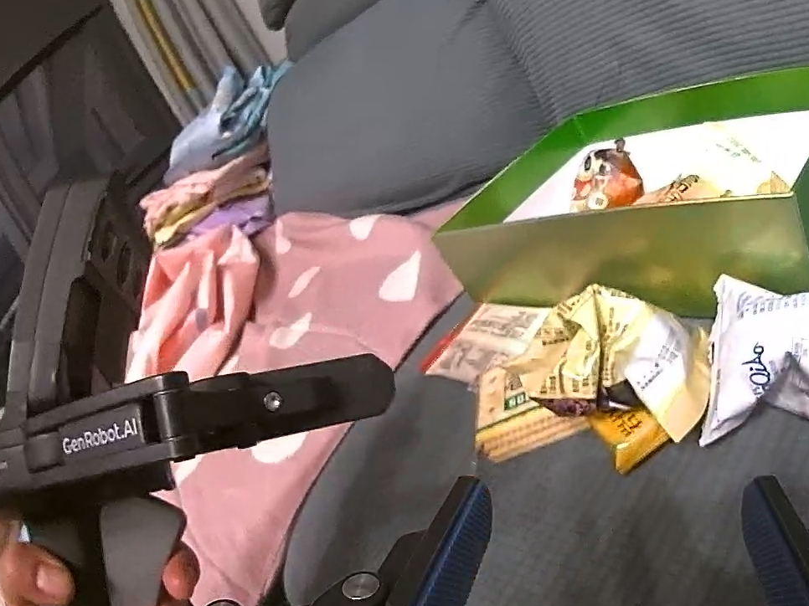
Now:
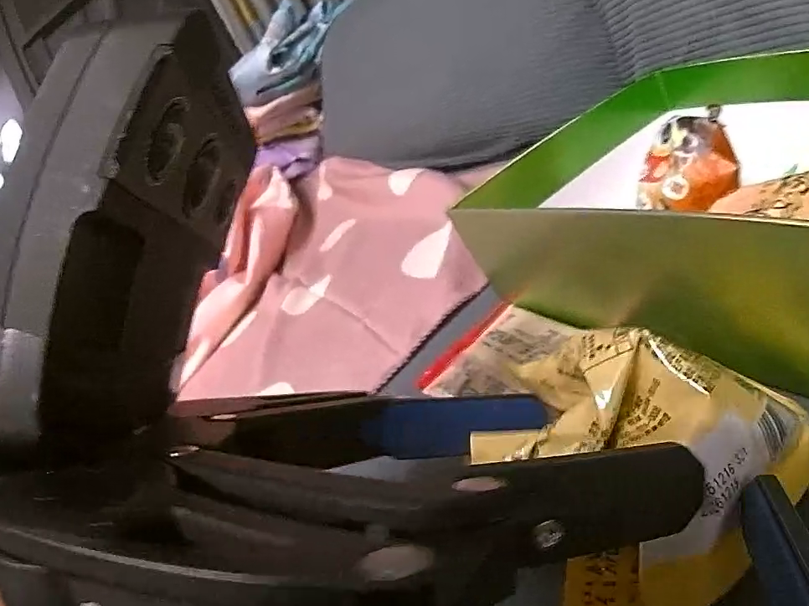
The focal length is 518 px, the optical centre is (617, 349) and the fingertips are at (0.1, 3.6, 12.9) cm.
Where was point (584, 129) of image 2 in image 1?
[522, 167]
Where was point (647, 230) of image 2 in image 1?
[585, 225]
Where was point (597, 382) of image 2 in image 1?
[580, 319]
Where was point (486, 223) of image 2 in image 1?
[463, 240]
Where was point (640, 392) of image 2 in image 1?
[605, 320]
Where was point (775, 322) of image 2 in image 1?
[675, 270]
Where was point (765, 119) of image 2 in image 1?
[656, 144]
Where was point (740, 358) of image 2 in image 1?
[656, 296]
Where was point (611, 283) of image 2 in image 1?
[562, 269]
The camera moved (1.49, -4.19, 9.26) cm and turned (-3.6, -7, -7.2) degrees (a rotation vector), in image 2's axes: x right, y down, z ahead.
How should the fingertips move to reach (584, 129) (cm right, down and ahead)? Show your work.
In image 1: (522, 167)
Lens distortion: small
With the camera's turn undone = (522, 167) rotated by (3.6, 7, 7.2) degrees = (610, 125)
Shift in x = 610 - 584 = 26 px
Pixels from centre = 610 - 617 = -7 px
Depth = (focal length × move right - pixels from centre × move ahead) / shift = (518 × 1.49 - (-7) × 9.26) / 26 = (771.82 - (-64.82)) / 26 = 836.64 / 26 = 32.2 cm
Right of the camera ≈ -2.2 cm
Down from the camera ≈ -14.7 cm
Offset = (right, down, depth) - fingertips = (-2.2, -14.7, 32.2) - (0.1, 3.6, 12.9) = (-2.3, -18.3, 19.3) cm
Between the fingers? no
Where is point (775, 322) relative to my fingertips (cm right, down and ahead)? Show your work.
In image 1: (675, 270)
Lens distortion: small
With the camera's turn undone = (675, 270) rotated by (3.6, 7, 7.2) degrees = (753, 246)
Shift in y = 246 - 322 = -76 px
Pixels from centre = 246 - 349 = -103 px
Depth = (focal length × move down - pixels from centre × move ahead) / shift = (518 × (-4.19) - (-103) × 9.26) / (-76) = (-2170.42 - (-953.78)) / (-76) = -1216.64 / (-76) = 16.0 cm
Right of the camera ≈ 5.1 cm
Down from the camera ≈ -0.9 cm
Offset = (right, down, depth) - fingertips = (5.1, -0.9, 16.0) - (0.1, 3.6, 12.9) = (5.0, -4.5, 3.1) cm
Between the fingers? no
